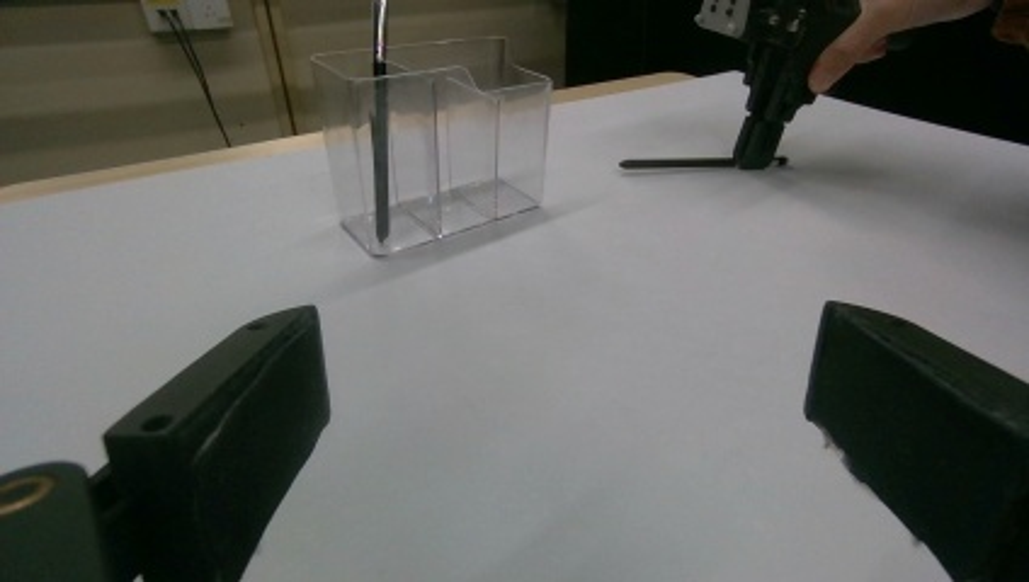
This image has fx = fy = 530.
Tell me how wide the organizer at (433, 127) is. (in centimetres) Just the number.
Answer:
13.4
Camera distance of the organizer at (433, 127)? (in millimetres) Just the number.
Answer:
279
